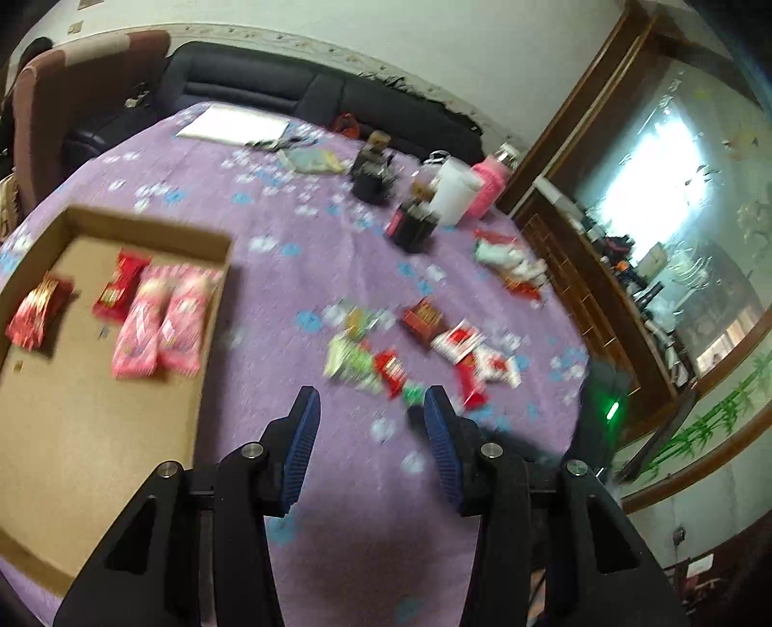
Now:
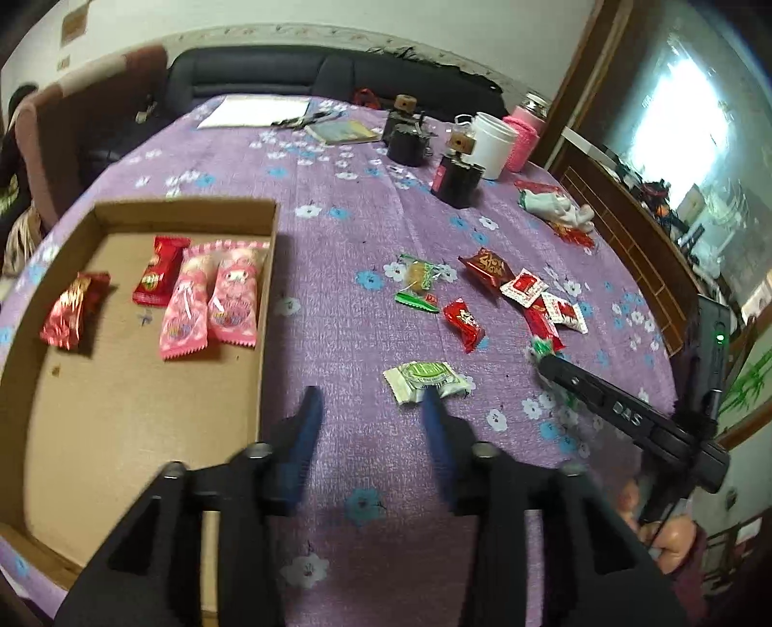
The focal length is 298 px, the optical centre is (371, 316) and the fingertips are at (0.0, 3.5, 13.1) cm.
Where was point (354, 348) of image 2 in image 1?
[286, 384]
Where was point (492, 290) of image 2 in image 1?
[425, 342]
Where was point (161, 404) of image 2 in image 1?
[111, 418]
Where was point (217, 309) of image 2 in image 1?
[167, 335]
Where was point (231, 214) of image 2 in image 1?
[190, 242]
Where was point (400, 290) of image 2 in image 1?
[336, 333]
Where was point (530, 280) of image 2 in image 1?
[467, 332]
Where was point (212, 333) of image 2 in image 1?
[160, 358]
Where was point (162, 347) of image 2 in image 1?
[115, 364]
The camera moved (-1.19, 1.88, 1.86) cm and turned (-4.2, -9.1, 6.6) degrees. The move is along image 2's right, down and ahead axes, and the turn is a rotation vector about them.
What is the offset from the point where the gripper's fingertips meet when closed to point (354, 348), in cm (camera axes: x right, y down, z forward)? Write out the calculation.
Same point in image 1: (286, 384)
Lens distortion: too large to triangulate
Estimated depth ≈ 20.4 cm
Right of the camera = (x - centre x) * depth / focal length = (354 - 371) * 20.4 / 298 = -1.2 cm
Down from the camera = (y - centre y) * depth / focal length = (348 - 316) * 20.4 / 298 = 2.2 cm
From the fingertips = (right, down, depth) - fingertips = (-1.2, 2.2, 20.4) - (0.0, 3.5, 13.1) = (-1.2, -1.3, 7.3) cm
Is that point where the fingertips would close? no
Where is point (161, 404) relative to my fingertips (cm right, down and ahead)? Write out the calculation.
Same point in image 1: (111, 418)
Lens distortion: too large to triangulate
Estimated depth ≈ 14.2 cm
Right of the camera ≈ -12.7 cm
Down from the camera ≈ 5.3 cm
From the fingertips = (right, down, depth) - fingertips = (-12.7, 5.3, 14.2) - (0.0, 3.5, 13.1) = (-12.7, 1.8, 1.1) cm
Is that point where the fingertips would close? no
